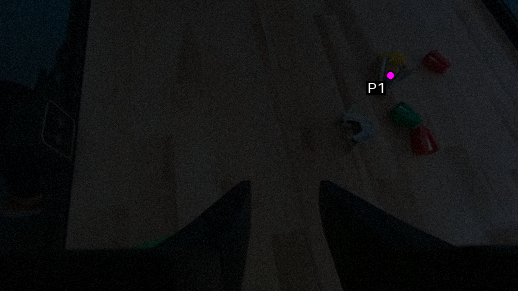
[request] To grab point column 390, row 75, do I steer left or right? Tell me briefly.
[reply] right
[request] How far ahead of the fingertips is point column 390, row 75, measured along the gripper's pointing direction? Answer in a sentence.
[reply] Point column 390, row 75 is 299 mm ahead.
